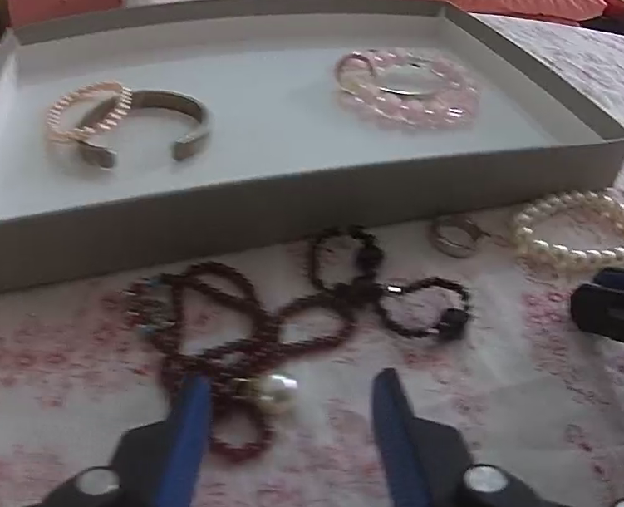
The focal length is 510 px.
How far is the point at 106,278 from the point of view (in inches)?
6.87

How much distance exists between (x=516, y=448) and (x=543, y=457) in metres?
0.010

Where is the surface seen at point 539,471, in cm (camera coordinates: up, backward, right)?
(-6.7, -13.7, 7.1)

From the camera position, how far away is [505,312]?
7.16 inches

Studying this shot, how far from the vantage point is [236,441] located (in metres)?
0.137

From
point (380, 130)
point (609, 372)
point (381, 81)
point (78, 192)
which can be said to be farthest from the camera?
point (381, 81)

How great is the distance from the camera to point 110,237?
16.2 centimetres

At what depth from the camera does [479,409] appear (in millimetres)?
152

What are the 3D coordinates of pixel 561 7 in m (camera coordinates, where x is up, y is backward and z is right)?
(0.682, -1.177, 0.696)

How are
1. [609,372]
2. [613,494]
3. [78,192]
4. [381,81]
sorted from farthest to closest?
[381,81]
[78,192]
[609,372]
[613,494]

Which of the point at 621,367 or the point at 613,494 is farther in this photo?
the point at 621,367

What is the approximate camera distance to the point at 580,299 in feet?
0.573

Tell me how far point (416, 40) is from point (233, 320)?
0.934 ft

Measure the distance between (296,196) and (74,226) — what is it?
0.251ft

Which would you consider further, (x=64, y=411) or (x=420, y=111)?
(x=420, y=111)

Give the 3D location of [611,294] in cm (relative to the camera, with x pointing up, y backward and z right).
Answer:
(-1.4, -16.1, 10.8)

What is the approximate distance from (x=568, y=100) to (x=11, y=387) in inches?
12.34

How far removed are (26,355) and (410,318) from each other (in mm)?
133

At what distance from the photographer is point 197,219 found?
17.0 centimetres

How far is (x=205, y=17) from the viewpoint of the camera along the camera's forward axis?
0.312m

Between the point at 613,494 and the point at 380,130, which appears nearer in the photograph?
the point at 613,494

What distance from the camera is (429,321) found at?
0.578ft

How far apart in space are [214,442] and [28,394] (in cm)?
6.3
